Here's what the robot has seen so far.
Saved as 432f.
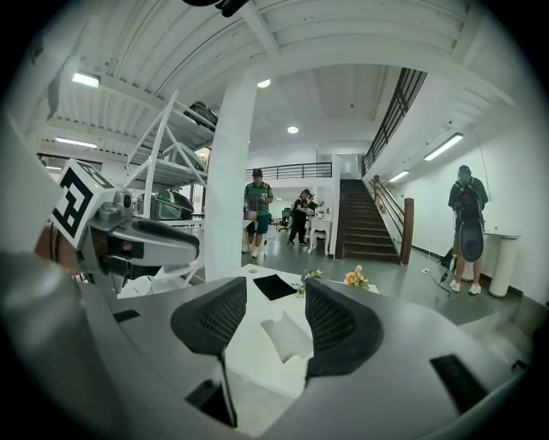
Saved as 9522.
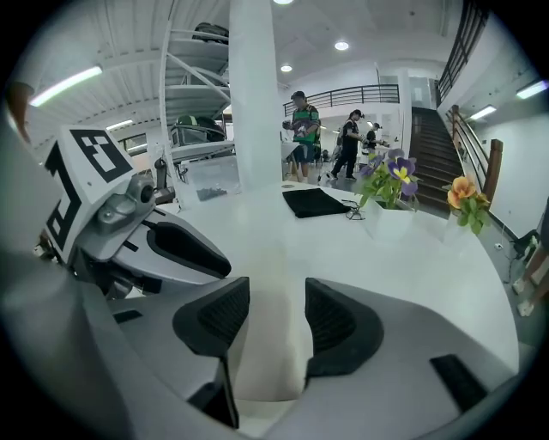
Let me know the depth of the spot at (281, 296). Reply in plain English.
Close to 0.4 feet.
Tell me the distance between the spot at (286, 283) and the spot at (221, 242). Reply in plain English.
About 0.5 feet apart.
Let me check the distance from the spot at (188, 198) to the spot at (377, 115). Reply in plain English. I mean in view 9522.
Straight line: 20.4 feet.
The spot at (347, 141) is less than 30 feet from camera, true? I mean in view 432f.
yep
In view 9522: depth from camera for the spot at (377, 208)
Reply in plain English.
Estimated at 0.6 feet.
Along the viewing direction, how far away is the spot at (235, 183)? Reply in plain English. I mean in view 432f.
3.4 feet or so.
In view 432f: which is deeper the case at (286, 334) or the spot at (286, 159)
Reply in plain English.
The spot at (286, 159), I'd say.
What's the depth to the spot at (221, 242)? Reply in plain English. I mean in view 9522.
0.8 feet from the camera.
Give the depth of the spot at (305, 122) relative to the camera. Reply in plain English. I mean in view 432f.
Looks like 15.9 feet.
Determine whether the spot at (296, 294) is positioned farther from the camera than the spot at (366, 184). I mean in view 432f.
nope
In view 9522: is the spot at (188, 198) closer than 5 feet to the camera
yep
